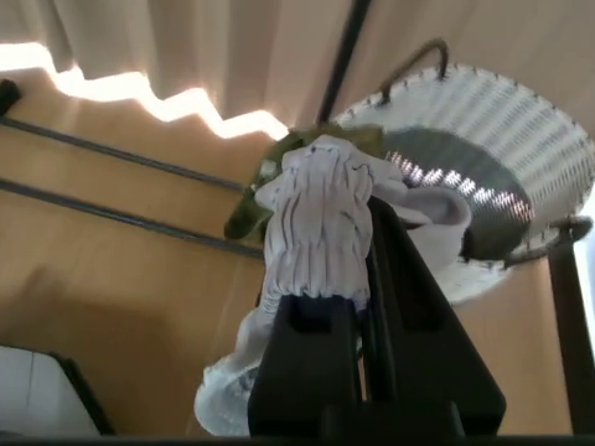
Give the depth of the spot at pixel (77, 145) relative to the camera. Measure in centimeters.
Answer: ~96.8cm
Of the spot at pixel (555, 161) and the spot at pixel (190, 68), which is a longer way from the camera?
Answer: the spot at pixel (190, 68)
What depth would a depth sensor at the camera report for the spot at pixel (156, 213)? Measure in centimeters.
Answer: ~92.7cm
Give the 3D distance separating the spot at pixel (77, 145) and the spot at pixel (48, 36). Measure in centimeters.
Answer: ~27.8cm
